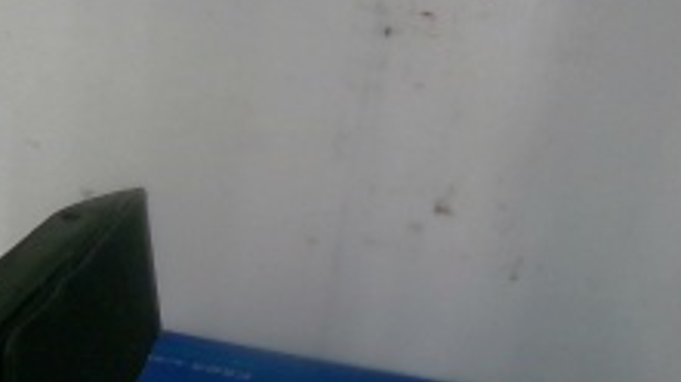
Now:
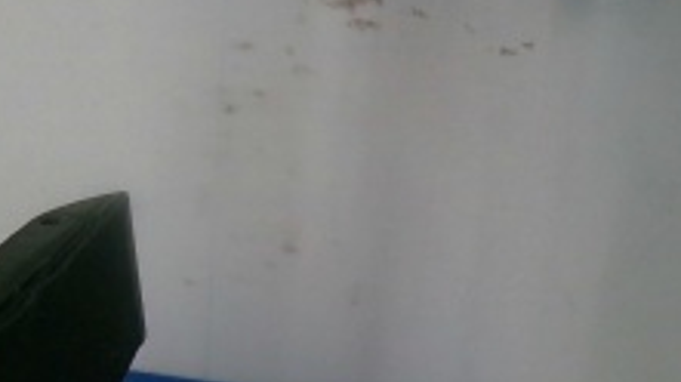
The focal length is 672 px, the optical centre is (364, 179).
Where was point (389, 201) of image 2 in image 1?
[575, 160]
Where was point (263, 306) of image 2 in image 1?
[401, 275]
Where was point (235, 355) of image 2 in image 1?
[359, 331]
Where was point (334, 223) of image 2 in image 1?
[502, 182]
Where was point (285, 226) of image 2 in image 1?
[440, 181]
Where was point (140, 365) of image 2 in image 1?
[238, 335]
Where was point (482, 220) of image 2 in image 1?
out of view
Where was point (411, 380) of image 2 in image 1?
[569, 371]
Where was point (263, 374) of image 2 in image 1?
[390, 354]
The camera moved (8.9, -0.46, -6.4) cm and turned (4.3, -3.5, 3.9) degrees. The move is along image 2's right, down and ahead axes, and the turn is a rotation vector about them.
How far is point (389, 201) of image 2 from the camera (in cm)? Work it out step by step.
Same point in image 1: (575, 160)
Lens distortion: small
Without the rotation = (575, 160) rotated by (-4.3, 3.5, -3.9) degrees = (621, 195)
Shift in x = 621 − 389 = 232 px
Pixels from centre = 621 − 364 = 257 px
Depth = (focal length × move right − pixels from centre × move ahead) / shift = (672 × 8.9 − 257 × (-6.4)) / 232 = (5980.8 − (-1644.8)) / 232 = 7625.6 / 232 = 32.9 cm
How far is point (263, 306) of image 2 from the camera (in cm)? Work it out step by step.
Same point in image 1: (401, 275)
Lens distortion: small
Without the rotation = (401, 275) rotated by (-4.3, 3.5, -3.9) degrees = (451, 324)
Shift in x = 451 − 263 = 188 px
Pixels from centre = 451 − 364 = 87 px
Depth = (focal length × move right − pixels from centre × move ahead) / shift = (672 × 8.9 − 87 × (-6.4)) / 188 = (5980.8 − (-556.8)) / 188 = 6537.6 / 188 = 34.8 cm
